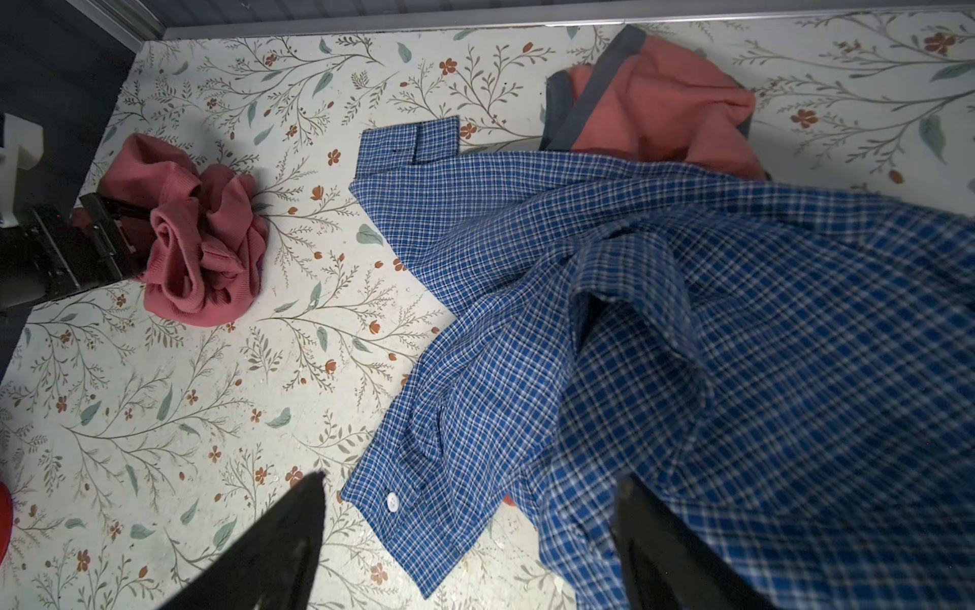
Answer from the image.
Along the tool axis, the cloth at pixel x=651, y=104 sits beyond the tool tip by 20 cm.
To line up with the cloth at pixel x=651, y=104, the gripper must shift right.
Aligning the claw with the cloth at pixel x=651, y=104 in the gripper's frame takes 13 cm right and 9 cm up.
